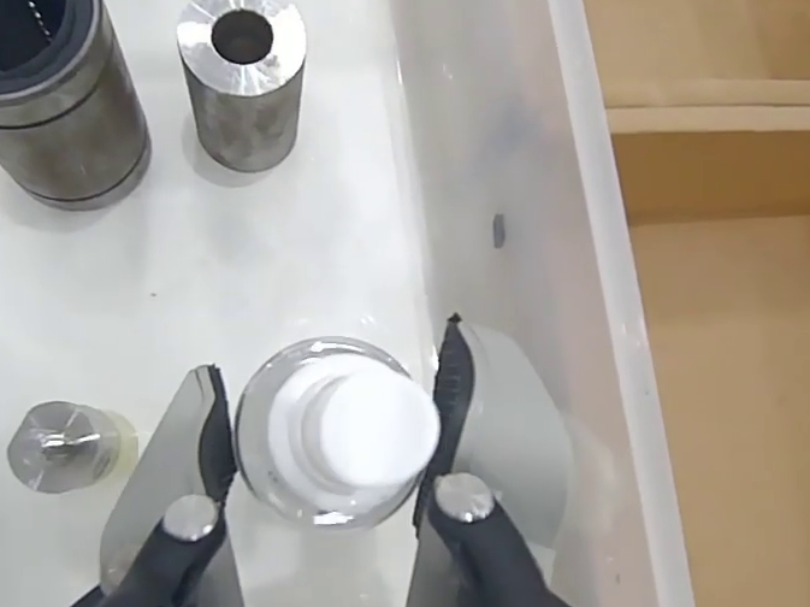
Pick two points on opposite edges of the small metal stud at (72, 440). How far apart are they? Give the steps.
True size ~ 2.5 cm
Opposite edges: (72, 402), (72, 490)
Size in pixels = 490 - 402 = 88 px
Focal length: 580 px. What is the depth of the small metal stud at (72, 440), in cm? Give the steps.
Distance = focal length * true size / size in pixels = 580 * 2.5 / 88 = 16.5 cm
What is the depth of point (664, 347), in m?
0.226
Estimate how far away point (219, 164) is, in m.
0.216
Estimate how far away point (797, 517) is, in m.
0.226
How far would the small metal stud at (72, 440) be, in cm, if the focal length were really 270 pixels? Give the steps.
Distance = focal length * true size / size in pixels = 270 * 2.5 / 88 = 7.7 cm
